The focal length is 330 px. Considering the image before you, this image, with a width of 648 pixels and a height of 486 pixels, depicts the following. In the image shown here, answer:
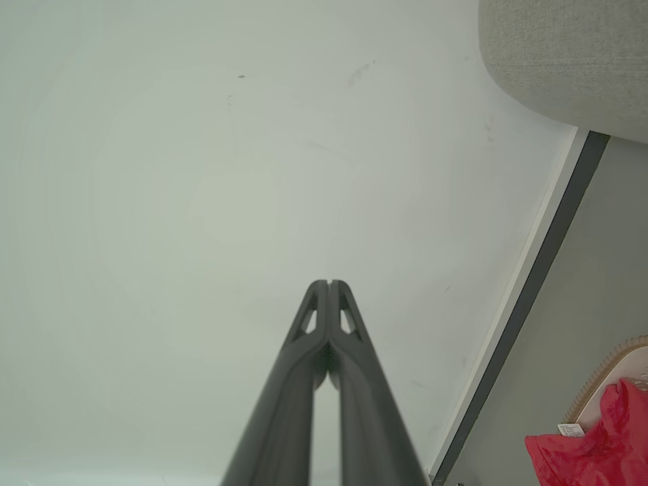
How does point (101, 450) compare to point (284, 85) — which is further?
point (101, 450)

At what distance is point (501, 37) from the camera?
29.9 centimetres

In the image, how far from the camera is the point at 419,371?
0.73 meters

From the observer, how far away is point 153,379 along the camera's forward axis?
71.6 centimetres

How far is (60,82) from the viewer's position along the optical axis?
47.9cm

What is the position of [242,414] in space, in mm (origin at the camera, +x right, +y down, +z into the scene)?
(-197, 409, 756)

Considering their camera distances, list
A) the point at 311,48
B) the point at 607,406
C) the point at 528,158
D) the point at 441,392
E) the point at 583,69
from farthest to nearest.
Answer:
1. the point at 441,392
2. the point at 528,158
3. the point at 311,48
4. the point at 607,406
5. the point at 583,69

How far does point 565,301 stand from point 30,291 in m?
1.02

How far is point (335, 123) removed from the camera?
512 millimetres

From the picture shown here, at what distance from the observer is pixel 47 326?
0.65m

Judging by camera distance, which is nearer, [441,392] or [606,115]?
[606,115]

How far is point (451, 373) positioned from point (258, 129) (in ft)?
2.16

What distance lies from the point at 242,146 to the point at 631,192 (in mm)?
610

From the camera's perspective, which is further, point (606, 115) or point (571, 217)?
point (571, 217)

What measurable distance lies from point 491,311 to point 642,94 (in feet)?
1.83

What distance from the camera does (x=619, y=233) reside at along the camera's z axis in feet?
1.64

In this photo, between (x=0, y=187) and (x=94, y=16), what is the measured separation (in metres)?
0.32

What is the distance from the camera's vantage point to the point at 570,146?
528 mm

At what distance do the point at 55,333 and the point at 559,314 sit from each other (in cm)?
101.1

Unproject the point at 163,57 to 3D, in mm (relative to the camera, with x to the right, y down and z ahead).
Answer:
(-223, -258, 472)

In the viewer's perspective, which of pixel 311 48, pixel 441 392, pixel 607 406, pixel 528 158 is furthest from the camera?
pixel 441 392

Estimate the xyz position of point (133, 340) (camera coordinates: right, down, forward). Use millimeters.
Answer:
(-398, 203, 671)

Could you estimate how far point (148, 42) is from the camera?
464 millimetres
